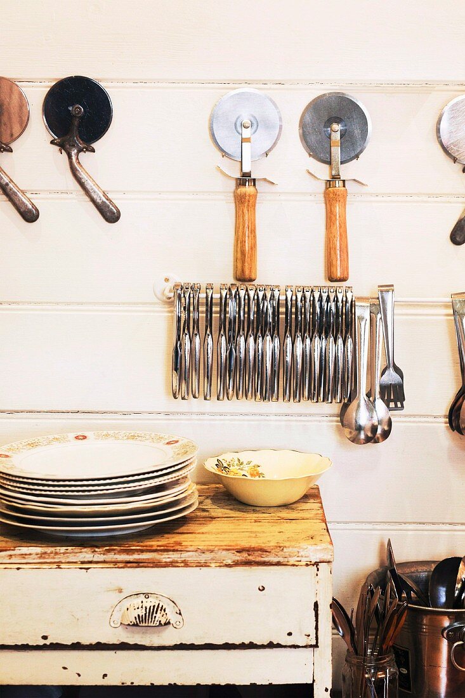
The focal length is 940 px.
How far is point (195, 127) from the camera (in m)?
1.299
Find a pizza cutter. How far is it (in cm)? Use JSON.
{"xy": [245, 145], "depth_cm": 128.1}
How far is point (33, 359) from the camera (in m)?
1.320
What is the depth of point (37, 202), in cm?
130.9
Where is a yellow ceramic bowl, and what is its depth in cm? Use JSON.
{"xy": [268, 475], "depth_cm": 124.7}
